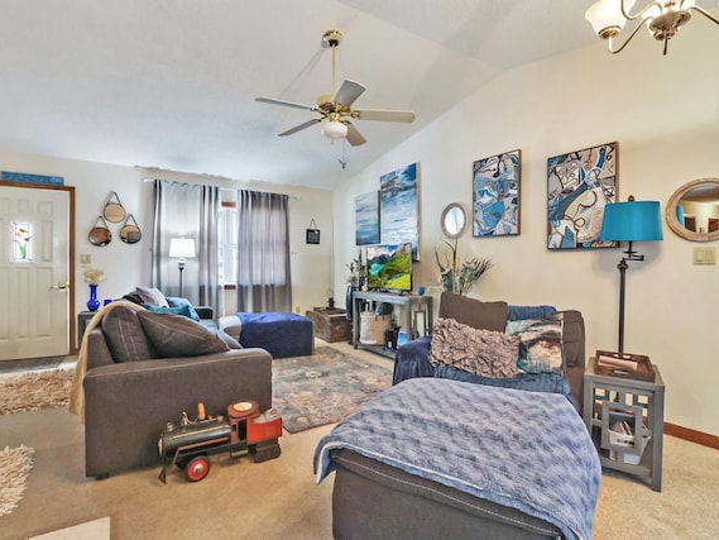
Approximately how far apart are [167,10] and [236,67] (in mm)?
673

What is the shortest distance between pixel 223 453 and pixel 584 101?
12.2 ft

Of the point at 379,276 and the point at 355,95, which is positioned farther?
the point at 379,276

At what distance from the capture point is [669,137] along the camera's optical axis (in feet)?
8.64

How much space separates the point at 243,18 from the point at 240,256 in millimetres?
3403

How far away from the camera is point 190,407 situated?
2.08 m

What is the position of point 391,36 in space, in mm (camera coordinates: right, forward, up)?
(249, 2940, 1861)

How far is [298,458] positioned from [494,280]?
101 inches

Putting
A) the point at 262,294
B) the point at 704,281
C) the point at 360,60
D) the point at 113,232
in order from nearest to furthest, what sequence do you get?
the point at 704,281 < the point at 360,60 < the point at 113,232 < the point at 262,294

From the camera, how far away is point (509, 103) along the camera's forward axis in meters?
3.58

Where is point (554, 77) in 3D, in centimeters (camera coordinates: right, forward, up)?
(168, 323, 166)

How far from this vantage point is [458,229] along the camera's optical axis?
4.14 metres

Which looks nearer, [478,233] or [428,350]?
[428,350]

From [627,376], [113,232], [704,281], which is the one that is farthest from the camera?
[113,232]

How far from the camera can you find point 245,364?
87.9 inches

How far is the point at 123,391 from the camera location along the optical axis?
6.27 feet

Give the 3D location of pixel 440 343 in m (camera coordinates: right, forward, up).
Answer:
(0.56, 2.60, -0.51)

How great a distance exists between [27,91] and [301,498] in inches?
157

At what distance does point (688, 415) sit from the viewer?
258 centimetres

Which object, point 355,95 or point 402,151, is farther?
point 402,151

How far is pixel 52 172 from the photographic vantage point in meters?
4.35

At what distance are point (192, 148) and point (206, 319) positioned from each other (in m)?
2.11

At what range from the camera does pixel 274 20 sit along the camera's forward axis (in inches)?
106
